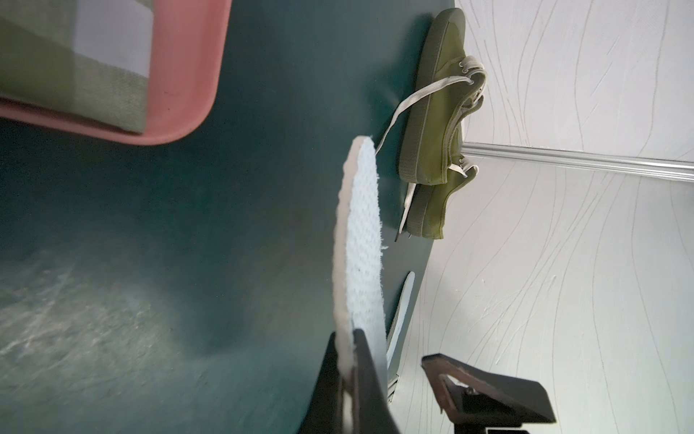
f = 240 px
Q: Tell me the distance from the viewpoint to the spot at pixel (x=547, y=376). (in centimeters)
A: 58.9 centimetres.
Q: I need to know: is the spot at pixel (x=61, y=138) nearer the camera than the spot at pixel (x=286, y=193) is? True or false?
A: True.
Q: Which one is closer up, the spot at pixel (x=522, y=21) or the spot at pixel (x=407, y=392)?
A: The spot at pixel (x=522, y=21) sits closer.
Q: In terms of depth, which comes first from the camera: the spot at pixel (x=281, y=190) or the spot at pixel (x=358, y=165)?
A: Should be the spot at pixel (x=358, y=165).
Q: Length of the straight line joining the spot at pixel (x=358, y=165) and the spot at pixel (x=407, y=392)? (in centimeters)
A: ~82.4 centimetres
